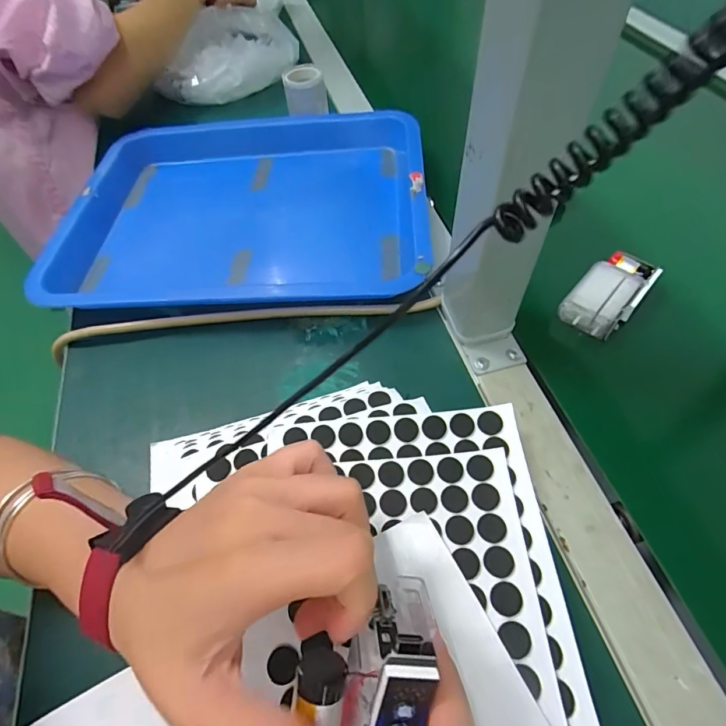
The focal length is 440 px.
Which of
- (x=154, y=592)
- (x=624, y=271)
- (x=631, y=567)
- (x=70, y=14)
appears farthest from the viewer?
(x=70, y=14)

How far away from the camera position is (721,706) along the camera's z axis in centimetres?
20.4

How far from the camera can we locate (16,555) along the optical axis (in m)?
0.22

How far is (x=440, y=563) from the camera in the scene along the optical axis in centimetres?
22.3

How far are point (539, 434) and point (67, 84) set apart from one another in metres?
0.57

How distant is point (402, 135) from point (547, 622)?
451mm

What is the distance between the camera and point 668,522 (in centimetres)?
68.8

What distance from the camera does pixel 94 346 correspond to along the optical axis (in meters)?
0.36

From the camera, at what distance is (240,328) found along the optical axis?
35.5cm

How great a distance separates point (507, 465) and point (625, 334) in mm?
612

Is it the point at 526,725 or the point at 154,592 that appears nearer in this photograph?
the point at 154,592

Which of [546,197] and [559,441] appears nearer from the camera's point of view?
[546,197]

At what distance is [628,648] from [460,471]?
11.4 centimetres

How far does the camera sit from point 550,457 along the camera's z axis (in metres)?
0.28

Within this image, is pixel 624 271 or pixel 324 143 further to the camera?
pixel 324 143

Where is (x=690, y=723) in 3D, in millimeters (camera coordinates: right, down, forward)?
(149, 164, 200)

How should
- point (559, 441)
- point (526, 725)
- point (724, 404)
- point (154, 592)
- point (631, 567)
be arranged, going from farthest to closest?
point (724, 404) → point (559, 441) → point (631, 567) → point (526, 725) → point (154, 592)

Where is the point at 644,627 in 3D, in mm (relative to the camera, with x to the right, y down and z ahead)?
(140, 132, 220)

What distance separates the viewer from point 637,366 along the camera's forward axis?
28.76 inches

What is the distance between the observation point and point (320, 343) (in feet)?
1.12

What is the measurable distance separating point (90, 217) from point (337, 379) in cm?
32.0

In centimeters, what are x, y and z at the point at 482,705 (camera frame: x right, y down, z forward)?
(5.2, 14.9, 19.1)

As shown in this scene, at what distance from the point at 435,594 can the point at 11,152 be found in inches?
27.65
